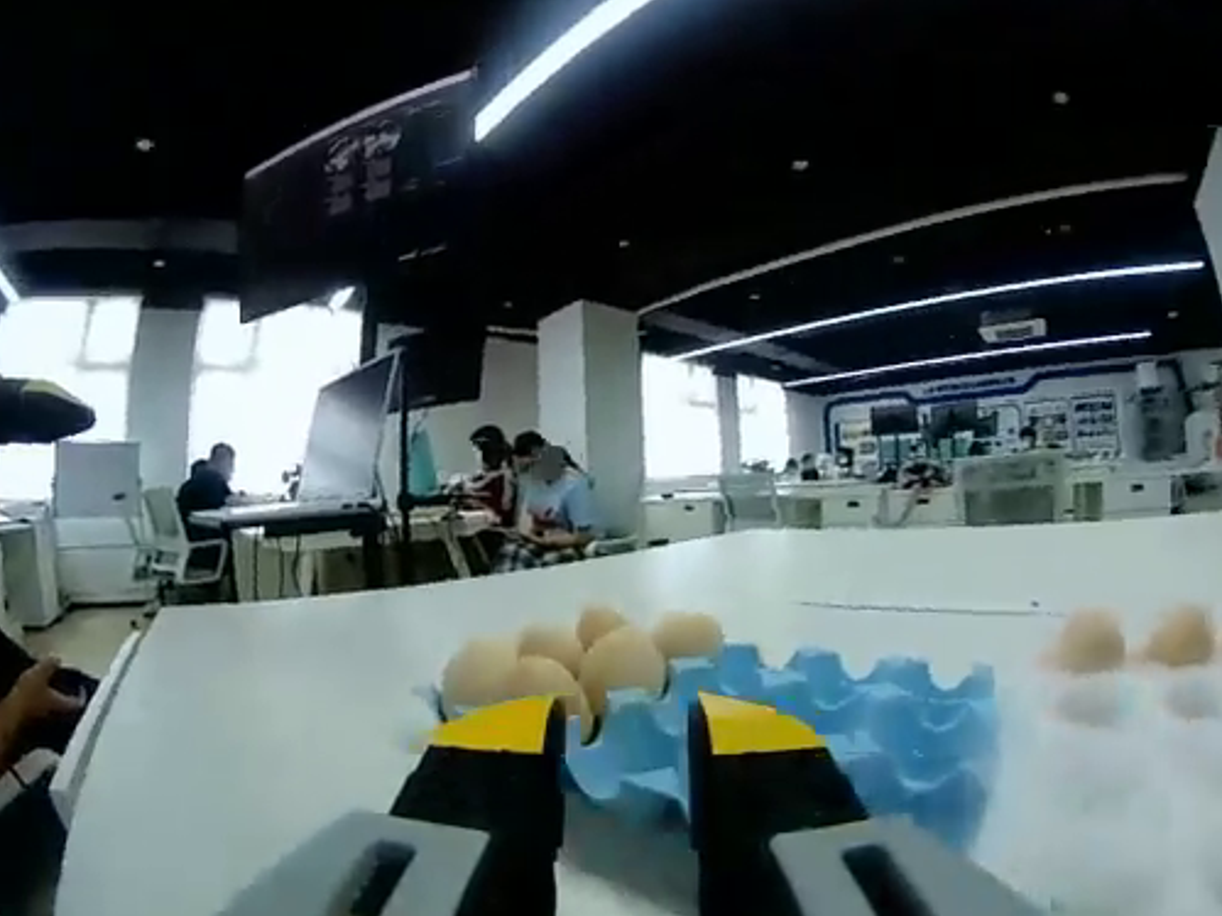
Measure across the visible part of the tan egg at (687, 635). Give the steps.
Physical size: about 3.6 cm
Edges: (652, 635), (723, 635)
Size in pixels = 723 - 652 = 71 px
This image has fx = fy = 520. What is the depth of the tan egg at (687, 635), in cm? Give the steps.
Depth = focal length * physical size / size in pixels = 520 * 3.6 / 71 = 26.4 cm
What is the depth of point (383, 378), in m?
0.767
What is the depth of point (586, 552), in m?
2.221
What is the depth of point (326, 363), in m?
4.132
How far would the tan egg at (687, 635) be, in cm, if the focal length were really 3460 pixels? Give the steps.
Depth = focal length * physical size / size in pixels = 3460 * 3.6 / 71 = 175.4 cm
